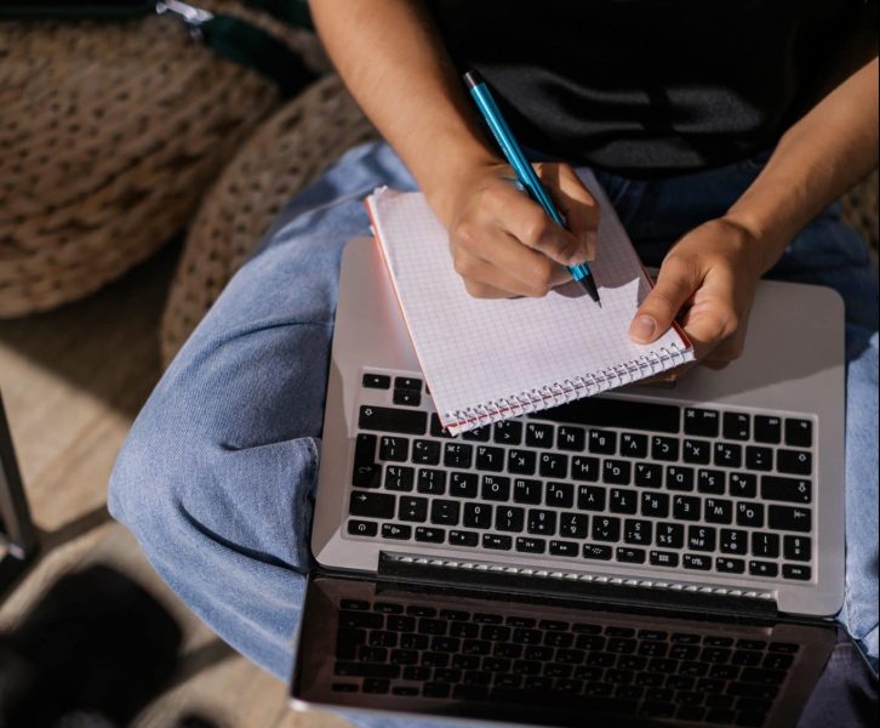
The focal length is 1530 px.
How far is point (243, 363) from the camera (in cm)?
90.2
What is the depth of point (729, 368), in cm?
91.6
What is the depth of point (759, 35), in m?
0.906
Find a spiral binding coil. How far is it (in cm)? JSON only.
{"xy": [567, 390], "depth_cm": 85.2}
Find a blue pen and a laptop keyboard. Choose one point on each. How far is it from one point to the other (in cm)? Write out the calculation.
Blue pen: pixel (523, 168), depth ≈ 86.2 cm
Laptop keyboard: pixel (589, 484), depth ≈ 89.2 cm
Offset in the image plane ≈ 18.5 cm
Depth offset = 89.2 - 86.2 = 3.0 cm
Distance = √(offset in the image plane² + depth offset²) = √(18.5² + 3.0²) = 18.7 cm
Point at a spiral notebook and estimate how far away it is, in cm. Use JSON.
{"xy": [516, 330], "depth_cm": 88.1}
